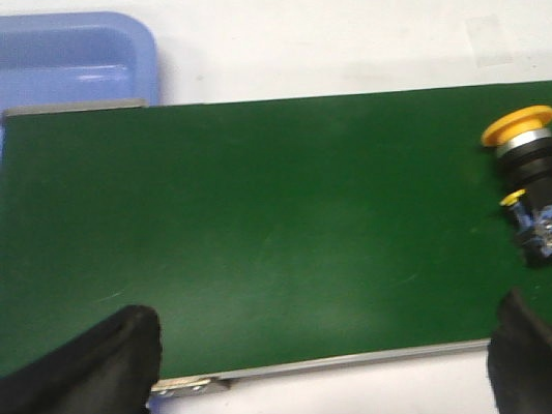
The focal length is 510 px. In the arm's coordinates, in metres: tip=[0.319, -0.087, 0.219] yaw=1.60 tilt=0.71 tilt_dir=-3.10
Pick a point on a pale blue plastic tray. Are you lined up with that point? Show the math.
Pale blue plastic tray: pixel (73, 56)
Going straight down, the gripper lands at: (324, 398)
Gap right in the picture ≈ -0.181 m
Gap up in the picture ≈ 0.223 m
Picture right, in the arm's axes = (cos(yaw), sin(yaw)) = (cos(1.60), sin(1.60)) = (-0.029, 1.000)
Picture up, in the arm's axes = (-sin(yaw), cos(yaw)) = (-1.000, -0.029)
Move = gap right · picture right + gap up · picture up = -0.181 · (-0.029, 1.000) + 0.223 · (-1.000, -0.029) = (-0.218, -0.187) m
Target = tip + move = (0.319, -0.087) + (-0.218, -0.187) = (0.101, -0.274) m
Distance to move = √((-0.218)² + (-0.187)²) = 0.287 m
Lined up (within 0.02 m)? 0.287 ≥ 0.02, so no
